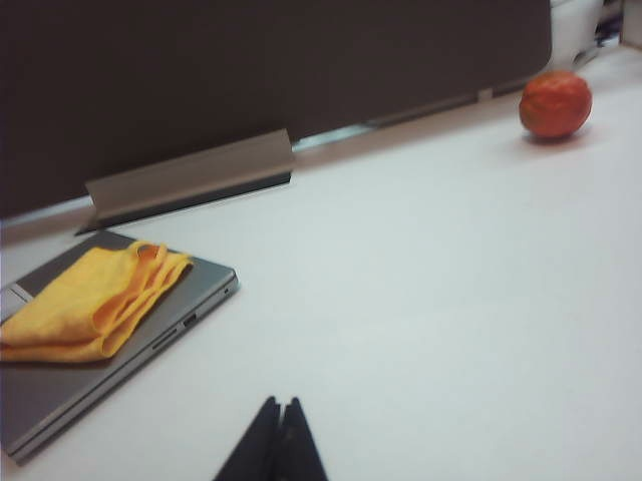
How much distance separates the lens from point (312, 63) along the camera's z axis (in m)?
0.70

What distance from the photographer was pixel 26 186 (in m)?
0.83

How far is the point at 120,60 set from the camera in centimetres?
69.8

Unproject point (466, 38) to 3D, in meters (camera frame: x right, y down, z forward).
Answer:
(0.206, -0.295, 0.673)

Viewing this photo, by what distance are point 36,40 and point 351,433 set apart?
73.1 cm

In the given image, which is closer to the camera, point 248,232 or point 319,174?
point 248,232

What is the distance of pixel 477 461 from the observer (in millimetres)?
248

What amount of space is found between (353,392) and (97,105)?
65.9cm

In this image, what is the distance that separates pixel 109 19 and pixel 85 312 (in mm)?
479

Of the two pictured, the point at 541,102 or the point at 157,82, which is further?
the point at 157,82

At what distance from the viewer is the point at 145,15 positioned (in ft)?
2.17

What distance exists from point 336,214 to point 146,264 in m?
0.22

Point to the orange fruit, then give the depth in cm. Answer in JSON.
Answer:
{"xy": [554, 104], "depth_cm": 51.1}

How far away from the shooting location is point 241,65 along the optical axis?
0.70 meters

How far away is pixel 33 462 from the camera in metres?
0.34

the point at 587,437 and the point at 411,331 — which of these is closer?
the point at 587,437

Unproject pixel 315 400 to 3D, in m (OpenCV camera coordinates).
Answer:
(-0.008, 0.111, 0.315)

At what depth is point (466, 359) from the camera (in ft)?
1.01
